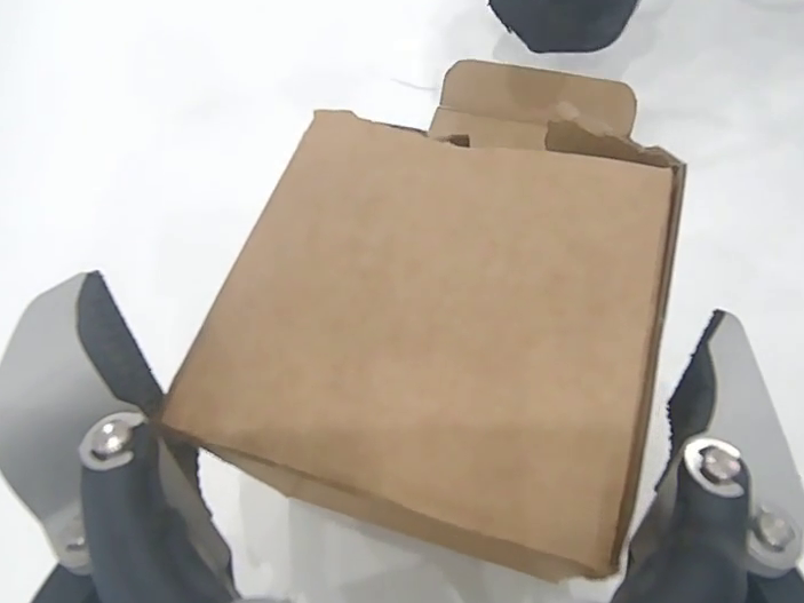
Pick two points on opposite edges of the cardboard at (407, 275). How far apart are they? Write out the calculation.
Actual size ≈ 8.0 cm
Endpoints: (255, 227), (655, 354)
Size in pixels = √((655 - 255)² + (354 - 227)²) = 420 px
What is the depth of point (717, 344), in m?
0.106
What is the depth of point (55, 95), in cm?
27.3
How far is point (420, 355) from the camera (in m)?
0.094
